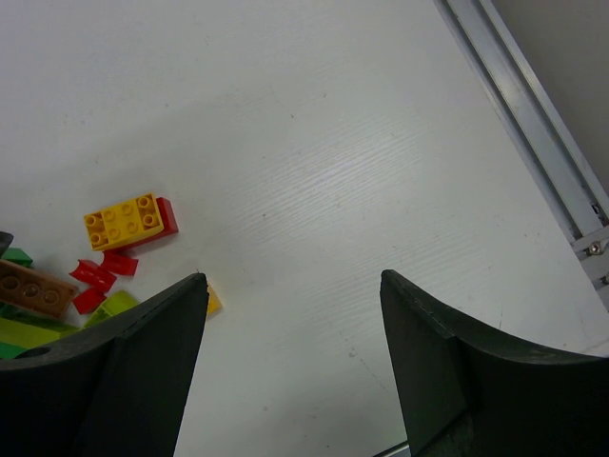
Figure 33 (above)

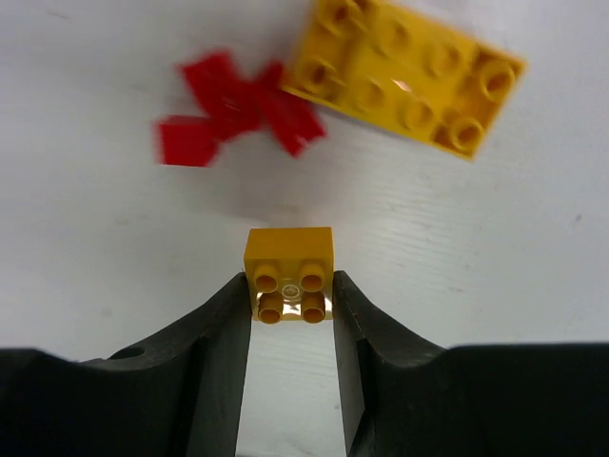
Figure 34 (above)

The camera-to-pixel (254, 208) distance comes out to 172 millimeters.
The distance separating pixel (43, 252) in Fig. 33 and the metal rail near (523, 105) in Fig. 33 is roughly 483 millimeters.
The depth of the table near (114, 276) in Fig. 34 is 192 millimeters.
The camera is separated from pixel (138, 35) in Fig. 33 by 377 millimeters.
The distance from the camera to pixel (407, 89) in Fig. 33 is 360 millimeters.
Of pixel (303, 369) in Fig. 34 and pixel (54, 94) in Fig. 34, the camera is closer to pixel (54, 94) in Fig. 34.
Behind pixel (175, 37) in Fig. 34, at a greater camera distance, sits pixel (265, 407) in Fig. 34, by 101 millimeters.
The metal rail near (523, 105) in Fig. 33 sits 362 millimeters from the camera.
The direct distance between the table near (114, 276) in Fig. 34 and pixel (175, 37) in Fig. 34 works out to 120 millimeters.
